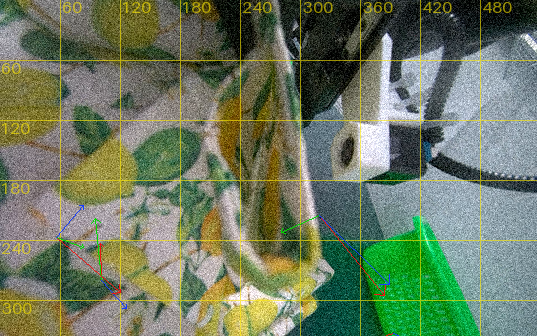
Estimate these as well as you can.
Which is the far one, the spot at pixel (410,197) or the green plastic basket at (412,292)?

The spot at pixel (410,197).

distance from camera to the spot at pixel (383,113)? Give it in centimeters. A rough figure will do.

11 cm.

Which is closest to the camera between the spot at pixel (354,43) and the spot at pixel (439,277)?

The spot at pixel (354,43).

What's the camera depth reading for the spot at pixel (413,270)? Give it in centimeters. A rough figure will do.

25 cm.

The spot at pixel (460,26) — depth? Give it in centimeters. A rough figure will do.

11 cm.

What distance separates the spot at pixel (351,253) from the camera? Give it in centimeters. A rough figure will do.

30 cm.

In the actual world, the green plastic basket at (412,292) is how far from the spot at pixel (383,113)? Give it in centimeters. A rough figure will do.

25 cm.

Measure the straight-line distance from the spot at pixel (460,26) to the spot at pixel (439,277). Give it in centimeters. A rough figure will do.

24 cm.

